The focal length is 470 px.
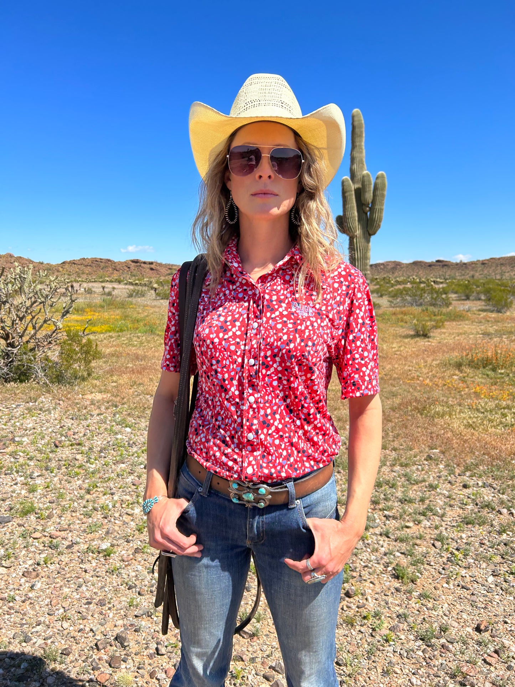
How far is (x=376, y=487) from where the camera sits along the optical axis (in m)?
4.69

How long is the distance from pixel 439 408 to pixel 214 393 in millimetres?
6419

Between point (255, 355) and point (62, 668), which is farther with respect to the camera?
point (62, 668)

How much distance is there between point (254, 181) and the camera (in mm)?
1401

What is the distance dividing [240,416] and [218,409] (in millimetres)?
77

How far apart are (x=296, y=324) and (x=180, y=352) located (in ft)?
1.41

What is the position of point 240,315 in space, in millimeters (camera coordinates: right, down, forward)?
(-48, -80, 1350)

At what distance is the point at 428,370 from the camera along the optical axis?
31.4 feet

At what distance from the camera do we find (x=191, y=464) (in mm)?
1413

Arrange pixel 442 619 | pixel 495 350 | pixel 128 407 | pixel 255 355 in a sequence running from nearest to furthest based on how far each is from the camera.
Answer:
pixel 255 355, pixel 442 619, pixel 128 407, pixel 495 350

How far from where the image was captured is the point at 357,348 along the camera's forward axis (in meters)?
1.35

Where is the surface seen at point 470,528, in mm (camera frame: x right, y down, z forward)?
(1774, 1537, 3891)

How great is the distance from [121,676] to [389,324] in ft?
51.4

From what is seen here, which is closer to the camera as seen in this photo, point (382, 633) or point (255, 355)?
point (255, 355)

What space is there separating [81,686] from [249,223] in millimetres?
2354

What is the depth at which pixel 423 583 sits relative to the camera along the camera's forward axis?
10.5 ft

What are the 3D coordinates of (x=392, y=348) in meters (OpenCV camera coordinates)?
(3.49, 0.13, 12.09)

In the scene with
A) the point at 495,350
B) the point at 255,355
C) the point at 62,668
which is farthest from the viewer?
the point at 495,350

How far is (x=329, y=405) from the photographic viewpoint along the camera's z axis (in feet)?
24.4

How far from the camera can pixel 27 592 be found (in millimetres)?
2945

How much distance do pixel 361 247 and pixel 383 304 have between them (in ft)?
27.7

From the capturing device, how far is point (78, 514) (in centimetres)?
393

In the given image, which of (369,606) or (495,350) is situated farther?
(495,350)
